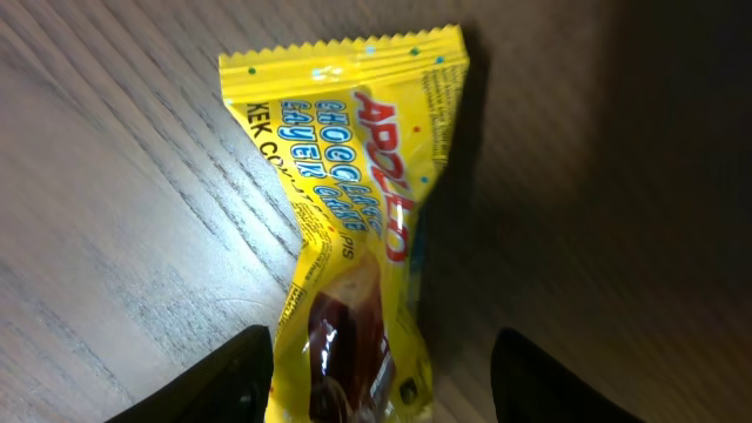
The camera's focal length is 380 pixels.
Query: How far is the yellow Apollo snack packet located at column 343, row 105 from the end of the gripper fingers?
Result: Close to 2.3in.
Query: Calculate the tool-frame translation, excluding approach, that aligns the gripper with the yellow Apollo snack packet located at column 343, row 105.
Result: It's 0.3in to the left and 2.2in up in the gripper's frame.
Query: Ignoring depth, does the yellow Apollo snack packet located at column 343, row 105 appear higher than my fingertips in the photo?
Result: Yes.
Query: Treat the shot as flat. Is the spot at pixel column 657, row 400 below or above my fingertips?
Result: In the shot, the spot at pixel column 657, row 400 is below the fingertips.
